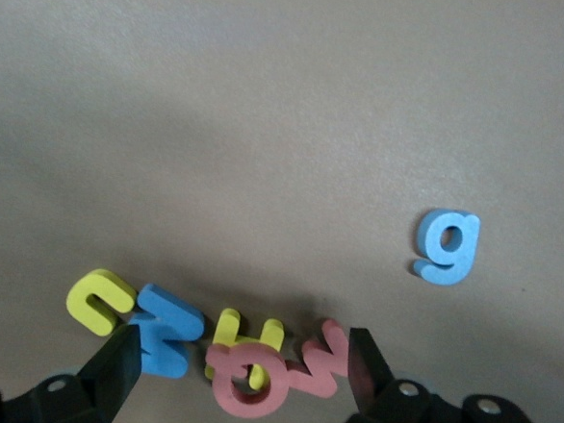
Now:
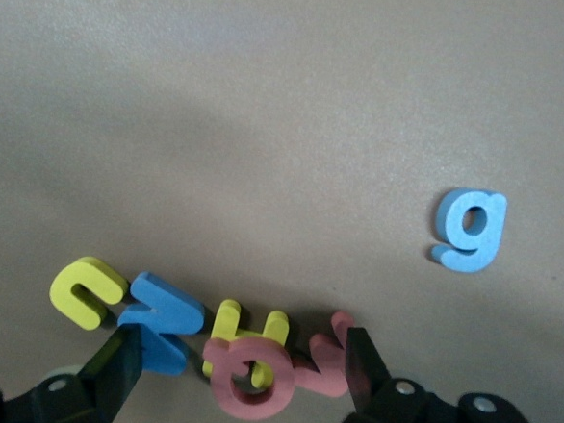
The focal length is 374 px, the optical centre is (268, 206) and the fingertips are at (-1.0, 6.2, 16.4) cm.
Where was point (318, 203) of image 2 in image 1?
[310, 221]
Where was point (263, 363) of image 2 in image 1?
[260, 366]
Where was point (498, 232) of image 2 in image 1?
[472, 249]
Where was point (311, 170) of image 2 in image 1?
[304, 192]
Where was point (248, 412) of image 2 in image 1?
[246, 411]
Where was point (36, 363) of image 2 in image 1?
[49, 367]
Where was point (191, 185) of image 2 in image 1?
[190, 194]
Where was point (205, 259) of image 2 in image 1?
[205, 270]
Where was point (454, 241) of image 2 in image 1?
[433, 257]
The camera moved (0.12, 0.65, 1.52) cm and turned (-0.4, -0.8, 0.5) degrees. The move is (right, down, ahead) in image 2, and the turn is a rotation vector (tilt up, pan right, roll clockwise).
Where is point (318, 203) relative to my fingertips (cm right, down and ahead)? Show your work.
Match in image 1: (310, 221)
Lens distortion: small
With the camera's turn undone = (310, 221) rotated by (0.4, 0.8, -0.5) degrees = (315, 218)
Disparity in y = 218 - 203 = 15 px
Pixels from centre = 218 - 206 = 12 px
Depth = (focal length * move down - pixels from centre * move ahead) / disparity = (374 * 0.65 - 12 * 1.52) / 15 = (243.1 - 18.24) / 15 = 224.86 / 15 = 15.0 cm
Right of the camera = (x - centre x) * depth / focal length = (318 - 268) * 15.0 / 374 = 2.0 cm
Down from the camera = (y - centre y) * depth / focal length = (203 - 206) * 15.0 / 374 = -0.1 cm
From the fingertips = (right, down, depth) - fingertips = (2.0, -0.1, 15.0) - (-1.0, 6.2, 16.4) = (3.0, -6.3, -1.4) cm
Between the fingers? no
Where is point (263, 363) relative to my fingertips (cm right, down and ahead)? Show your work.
Match in image 1: (260, 366)
Lens distortion: small
With the camera's turn undone = (260, 366) rotated by (0.4, 0.8, -0.5) degrees = (267, 363)
Disparity in x = 267 - 263 = 4 px, too small to triangulate
Estimated depth: about 14.7 cm
Right of the camera = (x - centre x) * depth / focal length = (263 - 268) * 14.7 / 374 = -0.2 cm
Down from the camera = (y - centre y) * depth / focal length = (363 - 206) * 14.7 / 374 = 6.2 cm
From the fingertips = (right, down, depth) - fingertips = (-0.2, 6.2, 14.7) - (-1.0, 6.2, 16.4) = (0.8, 0.0, -1.7) cm
Between the fingers? yes
